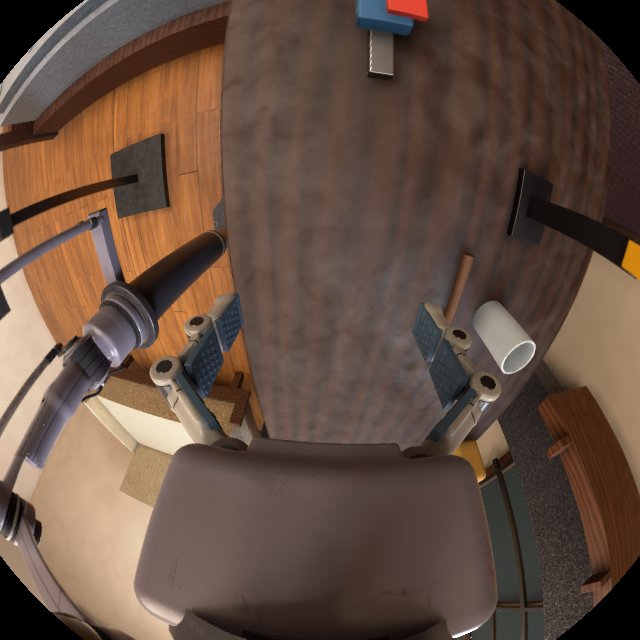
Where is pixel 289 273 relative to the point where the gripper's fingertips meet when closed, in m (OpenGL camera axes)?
(-0.041, 0.050, -0.137)

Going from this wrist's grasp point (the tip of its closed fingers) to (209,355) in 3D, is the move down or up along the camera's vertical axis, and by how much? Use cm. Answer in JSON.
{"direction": "down", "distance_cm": 2.1}

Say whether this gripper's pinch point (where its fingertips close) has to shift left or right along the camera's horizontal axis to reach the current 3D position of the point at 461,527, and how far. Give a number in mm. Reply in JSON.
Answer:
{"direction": "right", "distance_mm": 23}

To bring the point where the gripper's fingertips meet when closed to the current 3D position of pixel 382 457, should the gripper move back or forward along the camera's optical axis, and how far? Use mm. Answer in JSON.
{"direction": "back", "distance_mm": 91}

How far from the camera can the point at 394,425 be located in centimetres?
46.1

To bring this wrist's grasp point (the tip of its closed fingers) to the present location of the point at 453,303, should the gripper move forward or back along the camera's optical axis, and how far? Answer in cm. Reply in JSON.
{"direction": "forward", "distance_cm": 13.1}

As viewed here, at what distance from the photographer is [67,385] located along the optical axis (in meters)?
0.21

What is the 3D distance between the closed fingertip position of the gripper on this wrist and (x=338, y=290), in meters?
0.15

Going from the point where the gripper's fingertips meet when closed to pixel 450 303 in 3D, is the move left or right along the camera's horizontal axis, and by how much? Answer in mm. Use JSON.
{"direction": "right", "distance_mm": 161}

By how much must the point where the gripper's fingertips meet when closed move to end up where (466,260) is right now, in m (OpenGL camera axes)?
(0.165, 0.065, -0.097)

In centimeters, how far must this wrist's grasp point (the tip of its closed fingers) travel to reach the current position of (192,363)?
8.1

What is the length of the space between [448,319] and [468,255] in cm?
8.9

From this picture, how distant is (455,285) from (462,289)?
0.01m

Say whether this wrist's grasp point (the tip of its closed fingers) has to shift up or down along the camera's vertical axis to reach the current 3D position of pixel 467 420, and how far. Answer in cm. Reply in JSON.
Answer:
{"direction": "down", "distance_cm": 4.2}

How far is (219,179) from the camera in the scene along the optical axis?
3.288ft

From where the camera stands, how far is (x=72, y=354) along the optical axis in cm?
24.6

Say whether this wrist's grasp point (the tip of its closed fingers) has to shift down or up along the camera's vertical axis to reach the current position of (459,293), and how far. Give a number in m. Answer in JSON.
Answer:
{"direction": "up", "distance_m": 0.028}

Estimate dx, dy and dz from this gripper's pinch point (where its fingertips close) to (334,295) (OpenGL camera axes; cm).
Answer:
(1.2, 2.6, -15.1)

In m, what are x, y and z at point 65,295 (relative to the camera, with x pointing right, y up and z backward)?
(-2.625, 0.253, -1.451)
